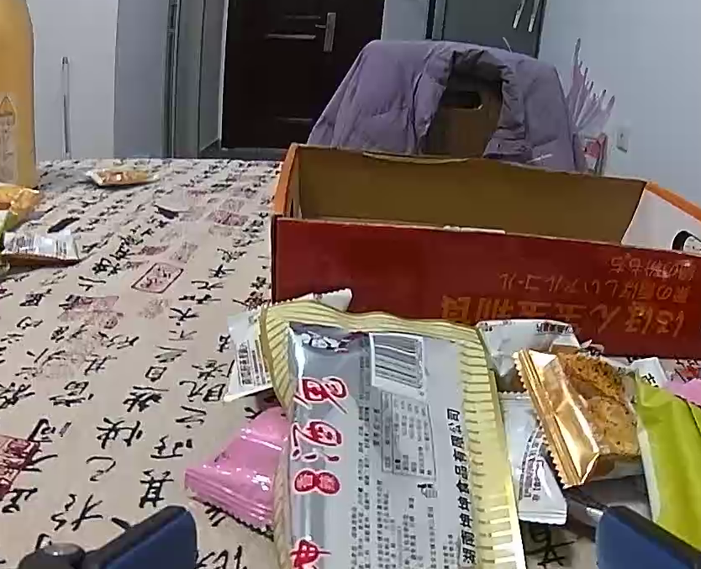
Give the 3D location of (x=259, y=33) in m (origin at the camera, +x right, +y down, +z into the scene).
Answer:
(-0.716, -1.939, 4.542)

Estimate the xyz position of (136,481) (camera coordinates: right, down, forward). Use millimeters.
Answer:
(-84, 74, 224)

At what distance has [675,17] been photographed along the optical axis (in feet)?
5.148

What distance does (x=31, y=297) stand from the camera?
1.210 feet

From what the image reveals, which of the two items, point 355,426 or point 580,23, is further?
point 580,23

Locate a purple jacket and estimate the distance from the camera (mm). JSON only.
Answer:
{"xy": [427, 92], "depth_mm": 1275}

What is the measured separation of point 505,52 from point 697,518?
129.2cm

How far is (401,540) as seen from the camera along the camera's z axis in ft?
0.575

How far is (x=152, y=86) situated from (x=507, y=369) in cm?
330.4

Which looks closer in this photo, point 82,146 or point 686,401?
point 686,401

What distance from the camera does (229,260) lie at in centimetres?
45.0

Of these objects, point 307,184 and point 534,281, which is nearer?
point 534,281

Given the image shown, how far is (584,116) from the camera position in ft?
7.602

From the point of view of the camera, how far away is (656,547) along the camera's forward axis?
0.101 m

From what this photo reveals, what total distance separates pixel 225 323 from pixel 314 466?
0.598ft

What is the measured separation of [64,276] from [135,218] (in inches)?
5.37

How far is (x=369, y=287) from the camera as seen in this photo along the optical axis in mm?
323

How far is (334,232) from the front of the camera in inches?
12.19
